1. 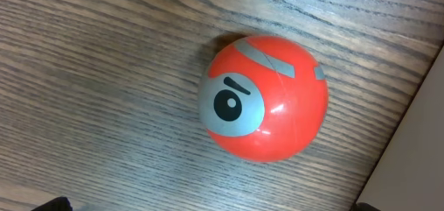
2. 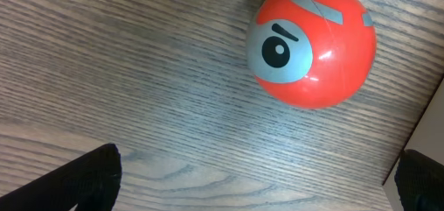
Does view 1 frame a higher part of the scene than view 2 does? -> yes
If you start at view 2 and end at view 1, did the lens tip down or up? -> up
